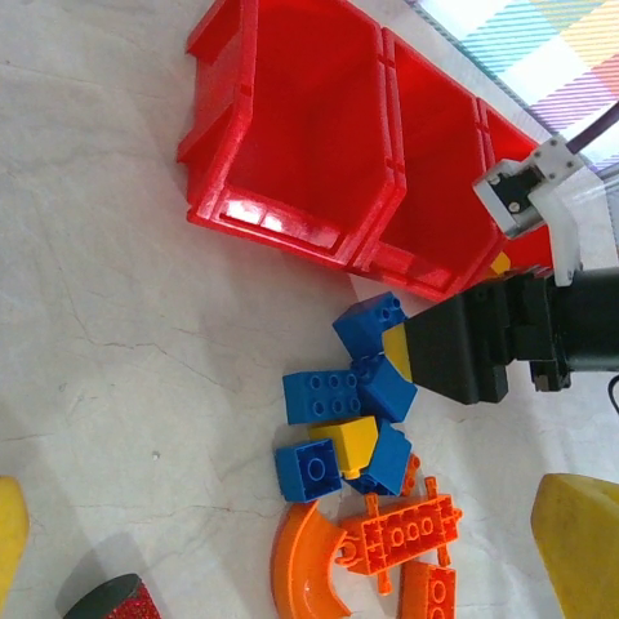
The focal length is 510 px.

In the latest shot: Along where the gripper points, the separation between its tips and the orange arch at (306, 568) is 129 mm.
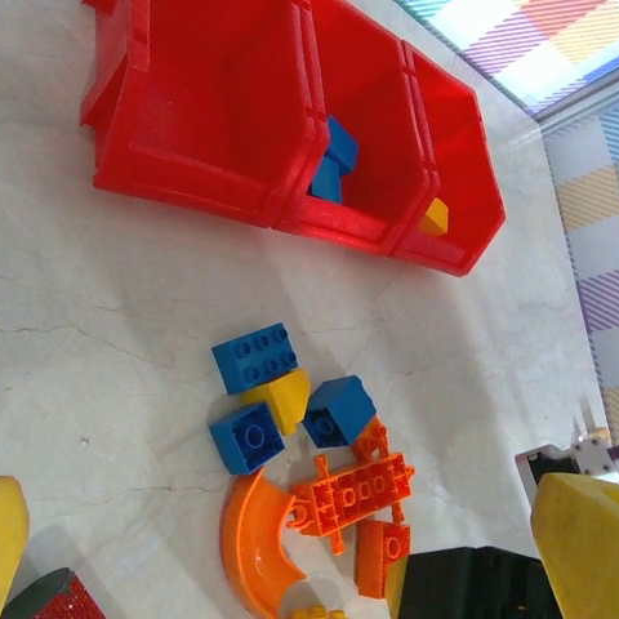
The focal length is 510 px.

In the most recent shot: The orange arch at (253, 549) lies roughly 217 mm from the fingertips.
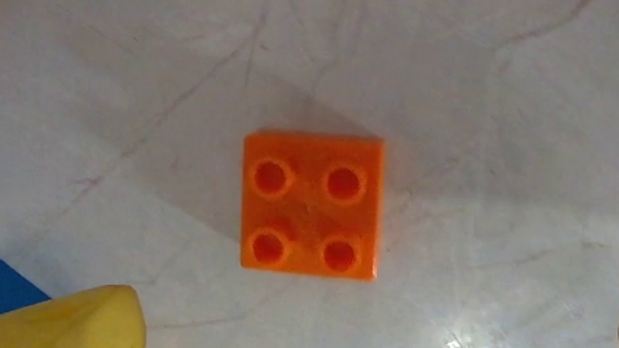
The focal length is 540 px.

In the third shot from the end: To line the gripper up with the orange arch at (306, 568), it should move 18 mm right and 190 mm down.
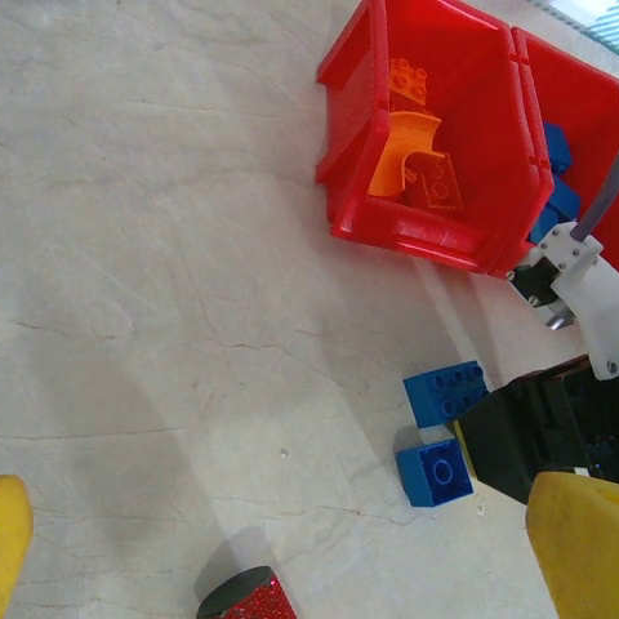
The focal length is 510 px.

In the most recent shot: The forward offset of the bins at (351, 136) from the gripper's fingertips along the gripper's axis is 249 mm.
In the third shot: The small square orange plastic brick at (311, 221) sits 34 mm from the gripper's fingertips.
